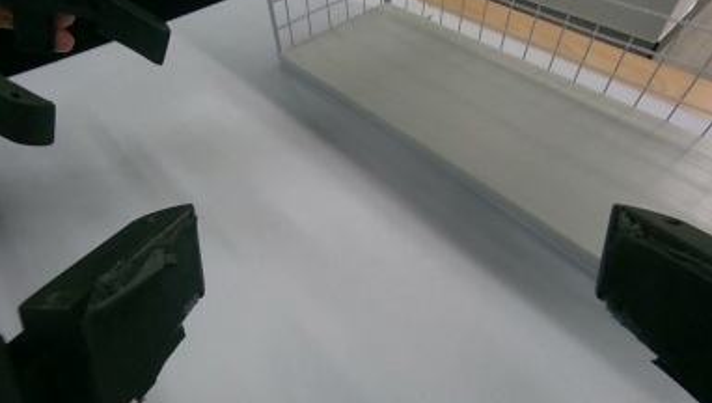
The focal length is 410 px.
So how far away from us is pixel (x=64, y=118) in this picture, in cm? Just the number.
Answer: 36.6
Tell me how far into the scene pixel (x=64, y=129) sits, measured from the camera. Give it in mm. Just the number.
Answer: 356
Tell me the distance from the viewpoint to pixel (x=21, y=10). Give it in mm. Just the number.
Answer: 208
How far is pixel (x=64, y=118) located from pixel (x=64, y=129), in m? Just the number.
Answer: 0.017
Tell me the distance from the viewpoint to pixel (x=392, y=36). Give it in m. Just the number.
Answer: 0.407
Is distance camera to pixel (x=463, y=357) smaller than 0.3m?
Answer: yes
